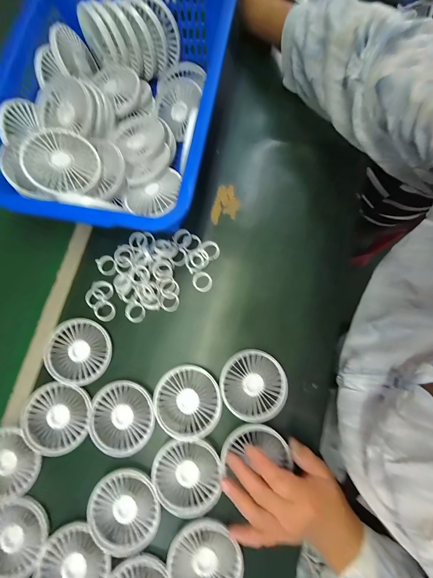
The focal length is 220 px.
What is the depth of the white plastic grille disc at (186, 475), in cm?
28.3
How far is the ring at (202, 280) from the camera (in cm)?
33.1
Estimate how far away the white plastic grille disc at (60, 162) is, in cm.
27.6
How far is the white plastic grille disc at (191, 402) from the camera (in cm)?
29.7
